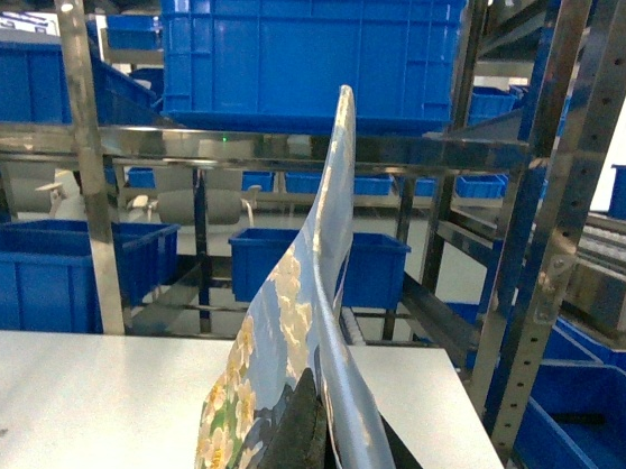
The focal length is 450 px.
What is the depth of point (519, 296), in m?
0.766
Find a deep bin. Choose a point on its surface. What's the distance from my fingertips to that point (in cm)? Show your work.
Where the fingertips would meet: at (327, 381), depth ≈ 10.1 cm
Deep bin: at (260, 64), depth ≈ 61.2 cm
Forward = object depth - fingertip depth = 61.2 - 10.1 = 51.1 cm
Right of the fingertips ≈ -4.6 cm
Down from the fingertips ≈ -31.9 cm
Distance = √(forward² + right² + down²) = √(51.1² + (-4.6)² + (-31.9)²) = 60.4 cm
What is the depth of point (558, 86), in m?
0.631
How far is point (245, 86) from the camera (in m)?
0.621
